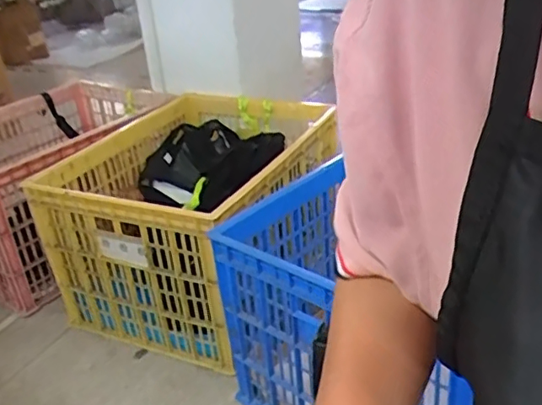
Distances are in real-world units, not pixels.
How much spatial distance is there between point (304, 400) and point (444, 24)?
123.4 centimetres

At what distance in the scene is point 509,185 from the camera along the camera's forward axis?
7.13 inches

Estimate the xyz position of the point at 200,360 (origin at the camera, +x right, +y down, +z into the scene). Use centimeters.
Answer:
(-20.4, 45.6, 165.2)

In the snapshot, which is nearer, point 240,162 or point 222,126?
point 240,162

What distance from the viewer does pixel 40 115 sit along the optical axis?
216.2 centimetres

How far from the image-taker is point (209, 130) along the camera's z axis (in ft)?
6.514

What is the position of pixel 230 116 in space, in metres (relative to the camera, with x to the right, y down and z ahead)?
(-0.145, -0.308, 2.057)

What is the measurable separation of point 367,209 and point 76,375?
1631mm

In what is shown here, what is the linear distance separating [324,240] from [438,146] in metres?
1.410

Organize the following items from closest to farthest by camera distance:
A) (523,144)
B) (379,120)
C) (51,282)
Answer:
(523,144), (379,120), (51,282)

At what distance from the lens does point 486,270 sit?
0.644ft

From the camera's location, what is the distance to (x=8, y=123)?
2.147 meters

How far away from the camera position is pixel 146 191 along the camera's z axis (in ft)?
5.917

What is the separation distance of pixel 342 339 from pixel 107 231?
4.405 feet

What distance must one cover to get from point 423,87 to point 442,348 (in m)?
0.107

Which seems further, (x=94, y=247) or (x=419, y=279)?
(x=94, y=247)

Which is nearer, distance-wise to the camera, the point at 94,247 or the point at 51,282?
the point at 94,247

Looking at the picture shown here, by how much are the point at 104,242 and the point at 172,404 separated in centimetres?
47.7

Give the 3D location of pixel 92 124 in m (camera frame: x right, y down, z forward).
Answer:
(-0.703, -0.308, 2.259)

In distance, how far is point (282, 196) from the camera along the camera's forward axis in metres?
1.435

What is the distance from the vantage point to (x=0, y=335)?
2018mm

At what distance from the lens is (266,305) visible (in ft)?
4.226

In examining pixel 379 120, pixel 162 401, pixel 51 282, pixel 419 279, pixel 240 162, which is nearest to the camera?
pixel 379 120
